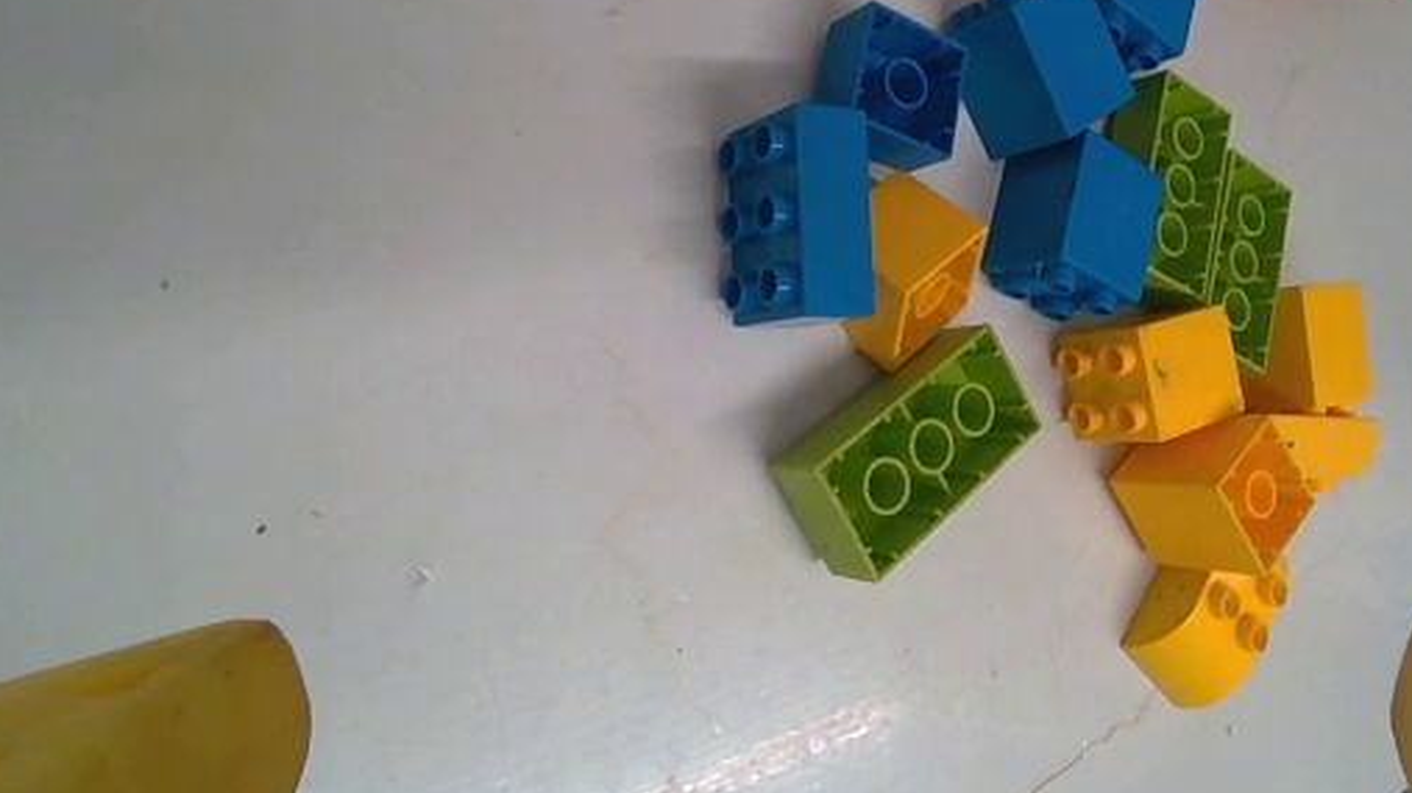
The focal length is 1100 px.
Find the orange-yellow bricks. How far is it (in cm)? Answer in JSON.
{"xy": [1204, 479], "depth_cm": 29.4}
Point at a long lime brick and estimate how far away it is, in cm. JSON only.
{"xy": [909, 452], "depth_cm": 25.8}
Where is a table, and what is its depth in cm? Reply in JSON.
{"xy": [357, 20], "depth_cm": 22.2}
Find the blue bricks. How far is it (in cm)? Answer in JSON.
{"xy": [1051, 62], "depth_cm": 28.8}
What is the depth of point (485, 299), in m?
0.230
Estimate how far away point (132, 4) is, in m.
0.200
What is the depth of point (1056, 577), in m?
0.309
